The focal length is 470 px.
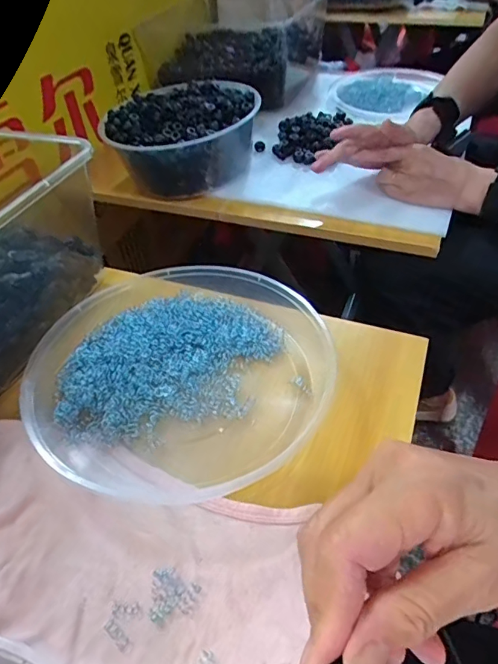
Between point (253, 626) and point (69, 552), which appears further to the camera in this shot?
point (69, 552)

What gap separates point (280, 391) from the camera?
38.0 cm

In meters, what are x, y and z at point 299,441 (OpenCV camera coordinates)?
(0.034, 0.074, 0.313)

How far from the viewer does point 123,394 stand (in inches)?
14.49

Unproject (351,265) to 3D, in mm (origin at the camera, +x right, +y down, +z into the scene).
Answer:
(140, -91, 640)

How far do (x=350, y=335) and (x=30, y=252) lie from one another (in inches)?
11.86

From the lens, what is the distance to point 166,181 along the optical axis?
0.669m

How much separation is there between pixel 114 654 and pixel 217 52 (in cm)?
97.8

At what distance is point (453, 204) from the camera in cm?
59.8

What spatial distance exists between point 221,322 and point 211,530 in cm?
17.9

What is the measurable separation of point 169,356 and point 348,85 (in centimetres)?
76.5

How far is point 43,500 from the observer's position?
0.320 m

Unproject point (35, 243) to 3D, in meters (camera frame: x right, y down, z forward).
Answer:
(-0.202, -0.084, 0.441)

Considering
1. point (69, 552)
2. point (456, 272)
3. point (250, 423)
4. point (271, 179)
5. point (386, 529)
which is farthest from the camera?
point (271, 179)

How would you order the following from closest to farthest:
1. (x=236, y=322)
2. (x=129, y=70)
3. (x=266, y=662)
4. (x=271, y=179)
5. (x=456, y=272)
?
(x=266, y=662)
(x=236, y=322)
(x=456, y=272)
(x=271, y=179)
(x=129, y=70)

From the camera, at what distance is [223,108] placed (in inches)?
25.49

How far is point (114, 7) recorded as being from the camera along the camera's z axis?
0.807 meters

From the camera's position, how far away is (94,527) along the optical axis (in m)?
0.308

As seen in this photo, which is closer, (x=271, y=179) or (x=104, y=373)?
(x=104, y=373)

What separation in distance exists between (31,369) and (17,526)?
11.3 centimetres

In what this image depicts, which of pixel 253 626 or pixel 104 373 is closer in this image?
pixel 253 626

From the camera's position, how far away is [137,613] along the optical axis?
0.899 feet

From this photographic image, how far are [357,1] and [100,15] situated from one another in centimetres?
77.7
